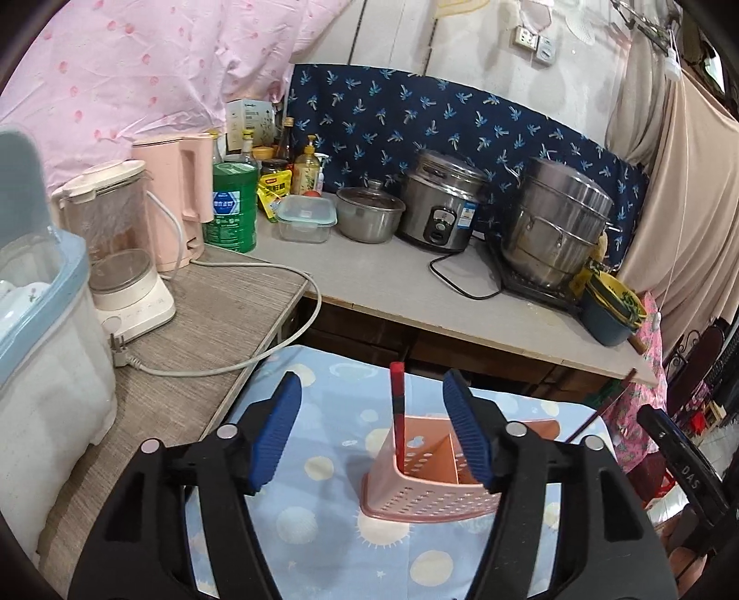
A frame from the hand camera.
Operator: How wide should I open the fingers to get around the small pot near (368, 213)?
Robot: About 17.3 centimeters.
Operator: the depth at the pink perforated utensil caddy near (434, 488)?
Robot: About 18.8 centimeters.
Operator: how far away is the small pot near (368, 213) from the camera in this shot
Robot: About 68.9 centimeters.
